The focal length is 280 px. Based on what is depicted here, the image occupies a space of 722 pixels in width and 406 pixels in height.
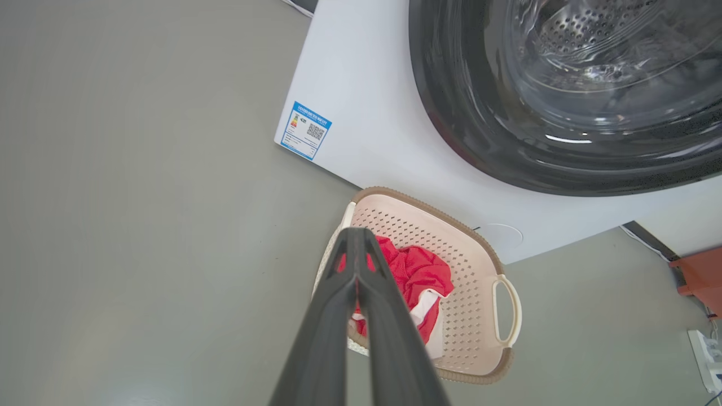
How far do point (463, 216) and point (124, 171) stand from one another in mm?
611

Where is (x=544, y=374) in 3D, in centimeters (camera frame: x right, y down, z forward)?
(45.9, 39.8, 66.4)

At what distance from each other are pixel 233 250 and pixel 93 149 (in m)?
0.264

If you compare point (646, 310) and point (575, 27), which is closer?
point (575, 27)

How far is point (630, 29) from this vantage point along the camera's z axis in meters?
0.311

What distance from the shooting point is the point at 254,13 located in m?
0.693

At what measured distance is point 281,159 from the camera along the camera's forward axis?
565 millimetres

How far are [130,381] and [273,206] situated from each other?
317mm

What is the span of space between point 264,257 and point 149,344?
0.190 metres

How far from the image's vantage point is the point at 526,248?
0.595 metres

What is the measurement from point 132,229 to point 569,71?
652mm

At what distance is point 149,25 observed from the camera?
21.26 inches

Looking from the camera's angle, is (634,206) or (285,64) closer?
(634,206)

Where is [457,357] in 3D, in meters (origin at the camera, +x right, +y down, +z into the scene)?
(0.162, 0.240, 0.454)

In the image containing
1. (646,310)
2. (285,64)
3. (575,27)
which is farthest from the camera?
(646,310)

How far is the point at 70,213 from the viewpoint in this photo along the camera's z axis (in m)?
0.368

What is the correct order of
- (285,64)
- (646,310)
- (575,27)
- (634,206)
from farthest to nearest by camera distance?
1. (646,310)
2. (285,64)
3. (634,206)
4. (575,27)

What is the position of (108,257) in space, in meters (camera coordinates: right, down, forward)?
(-0.348, 0.061, 0.370)

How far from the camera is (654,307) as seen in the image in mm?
1069

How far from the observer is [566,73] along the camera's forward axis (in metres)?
0.358

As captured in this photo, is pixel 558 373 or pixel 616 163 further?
pixel 558 373

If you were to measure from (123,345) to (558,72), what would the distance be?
0.668 m

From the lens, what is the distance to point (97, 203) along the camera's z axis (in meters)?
0.388
